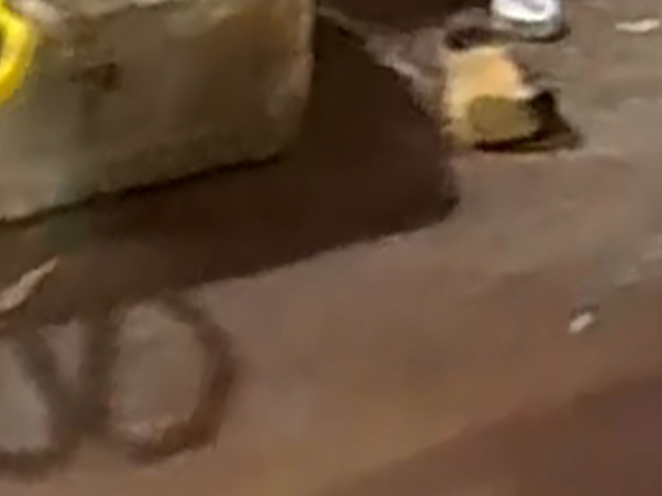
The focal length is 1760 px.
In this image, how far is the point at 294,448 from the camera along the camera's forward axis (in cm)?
62.8

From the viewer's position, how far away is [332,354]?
662 millimetres

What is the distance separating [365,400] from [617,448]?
9.3cm

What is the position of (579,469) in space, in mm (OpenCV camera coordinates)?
(88, 79, 637)

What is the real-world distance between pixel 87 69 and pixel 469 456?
0.204 metres

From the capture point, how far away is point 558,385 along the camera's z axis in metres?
0.663

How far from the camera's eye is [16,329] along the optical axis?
67.0cm

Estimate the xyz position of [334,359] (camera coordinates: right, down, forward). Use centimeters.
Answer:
(0.1, 4.2, 65.9)

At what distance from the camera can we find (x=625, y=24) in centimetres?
84.5

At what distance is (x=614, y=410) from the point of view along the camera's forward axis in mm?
658

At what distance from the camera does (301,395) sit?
0.647 metres

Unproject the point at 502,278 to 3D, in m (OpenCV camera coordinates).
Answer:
(0.067, 0.012, 0.694)

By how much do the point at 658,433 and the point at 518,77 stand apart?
0.649 feet

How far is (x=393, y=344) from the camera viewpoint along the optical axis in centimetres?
66.6

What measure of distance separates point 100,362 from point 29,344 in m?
0.031

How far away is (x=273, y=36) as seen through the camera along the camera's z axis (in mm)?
707
